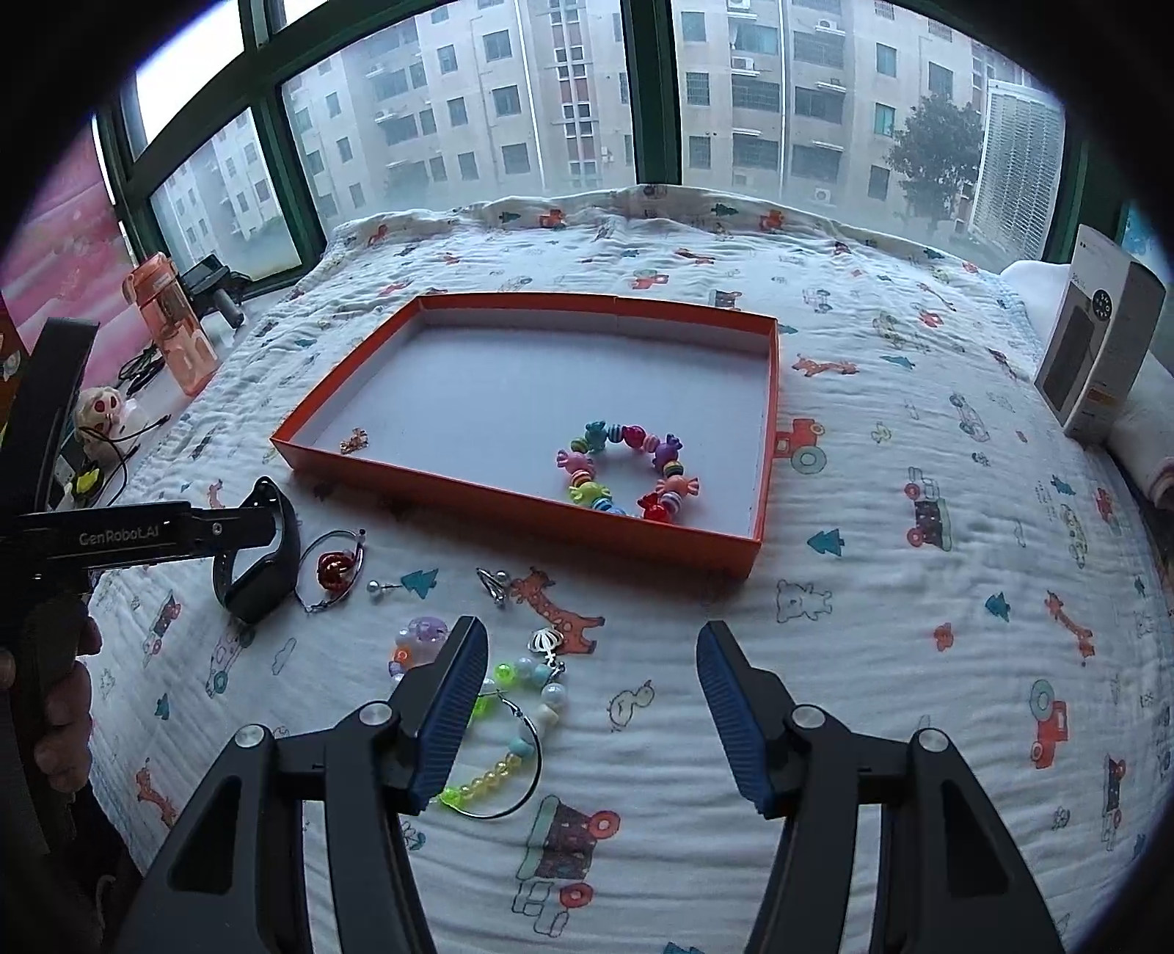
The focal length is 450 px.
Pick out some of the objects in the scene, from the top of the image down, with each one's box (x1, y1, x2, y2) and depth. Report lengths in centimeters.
1. colorful bead bracelet: [555, 420, 699, 522]; 20.5 cm
2. silver earring: [475, 567, 512, 608]; 20.0 cm
3. colorful bead bracelet: [438, 629, 566, 820]; 16.5 cm

